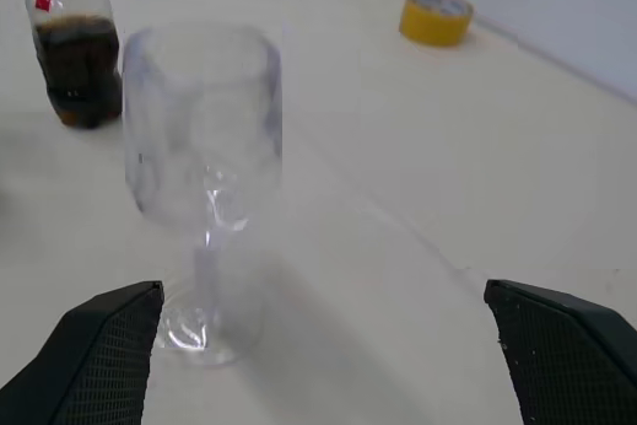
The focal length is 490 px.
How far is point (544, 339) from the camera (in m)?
0.082
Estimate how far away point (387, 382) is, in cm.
26.9
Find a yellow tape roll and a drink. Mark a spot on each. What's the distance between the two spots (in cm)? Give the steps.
Yellow tape roll: at (436, 19), depth ~ 60.5 cm
Drink: at (76, 46), depth ~ 37.0 cm
Offset in the image plane ~ 37.8 cm
Depth offset = 60.5 - 37.0 = 23.5 cm
Total distance = sqrt(offset in the image plane**2 + depth offset**2) = sqrt(37.8**2 + 23.5**2) = 44.5 cm
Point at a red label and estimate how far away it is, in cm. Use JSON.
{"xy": [41, 0], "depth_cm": 34.7}
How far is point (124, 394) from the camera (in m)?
0.079
